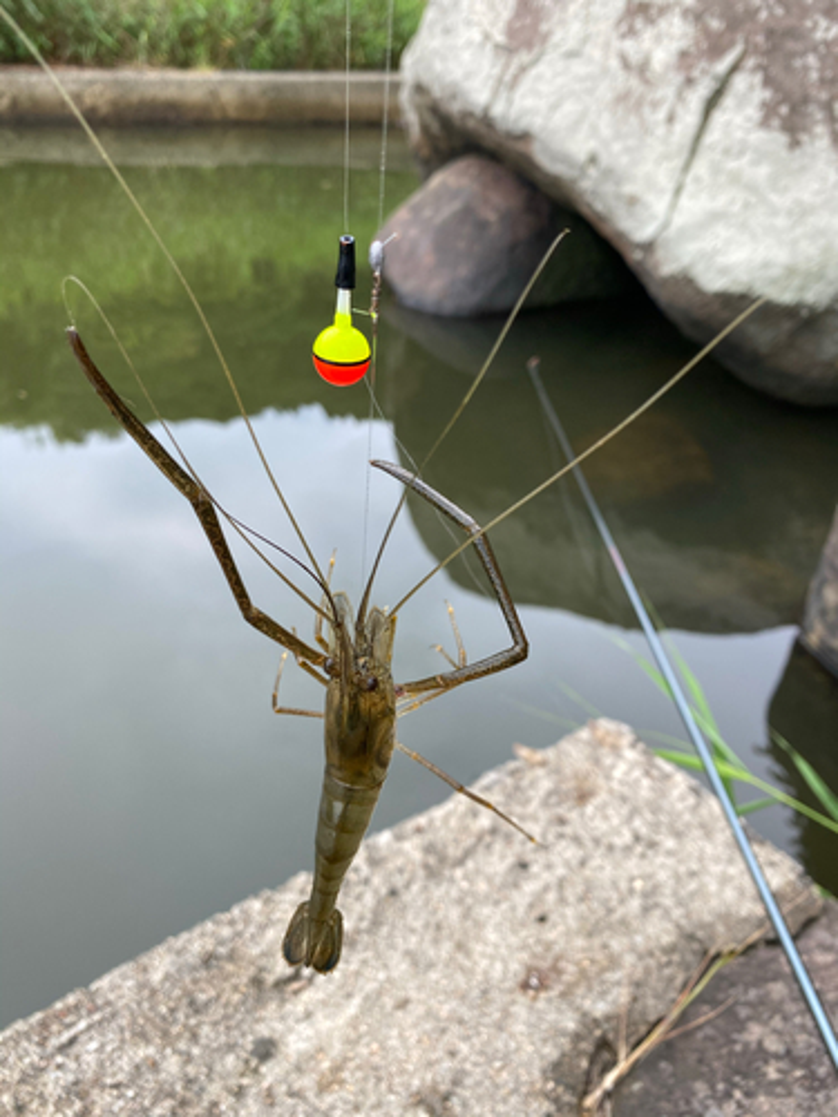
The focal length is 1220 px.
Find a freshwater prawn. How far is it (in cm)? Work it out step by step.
Pixel: (340, 678)
Endpoints: (72, 329), (336, 963)
Size in pixels = sqrt((336 - 72)^2 + (963 - 329)^2) = 687 px
Real size ≈ 14.0 cm
Distance from the camera = focal length * real size / size in pixels = 1220 * 14.0 / 687 = 24.9 cm
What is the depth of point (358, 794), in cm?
25.4
